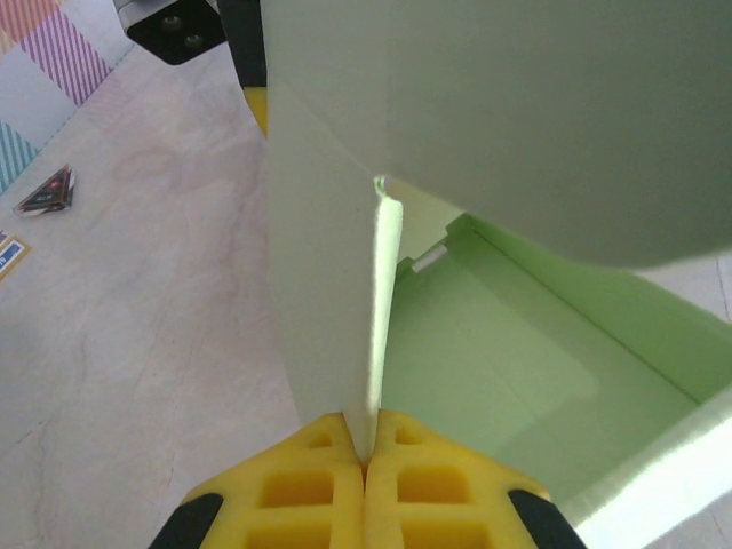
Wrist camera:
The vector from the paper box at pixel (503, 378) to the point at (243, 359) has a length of 0.137 meters.
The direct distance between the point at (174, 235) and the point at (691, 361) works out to 0.316 meters.
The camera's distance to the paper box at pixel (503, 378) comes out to 0.186 meters.
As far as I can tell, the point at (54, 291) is 0.340 meters from the camera.
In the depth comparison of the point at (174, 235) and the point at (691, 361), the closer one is the point at (691, 361).
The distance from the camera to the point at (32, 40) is 0.543 meters.
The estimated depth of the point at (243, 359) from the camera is 0.244 meters.
